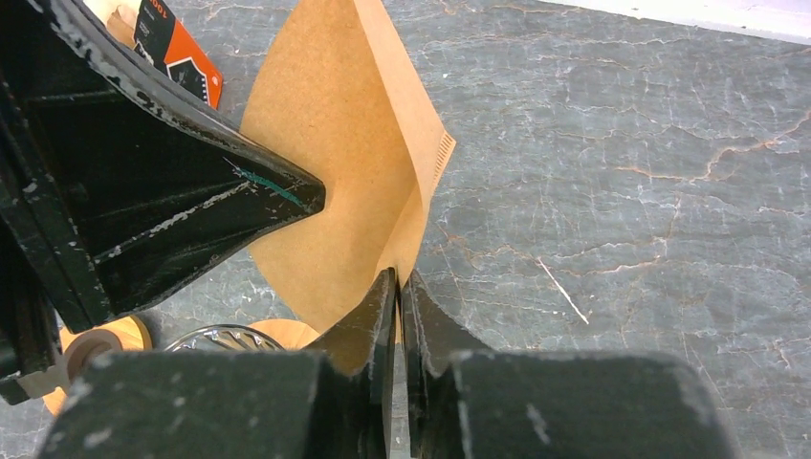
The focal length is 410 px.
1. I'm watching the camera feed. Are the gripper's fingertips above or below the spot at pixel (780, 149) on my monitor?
The gripper's fingertips appear below the spot at pixel (780, 149) in the image.
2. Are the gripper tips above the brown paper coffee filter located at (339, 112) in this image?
No.
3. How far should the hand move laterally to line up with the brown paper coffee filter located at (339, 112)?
For the brown paper coffee filter located at (339, 112): 1.8 cm left.
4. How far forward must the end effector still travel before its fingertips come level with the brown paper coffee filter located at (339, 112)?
2.3 cm more.
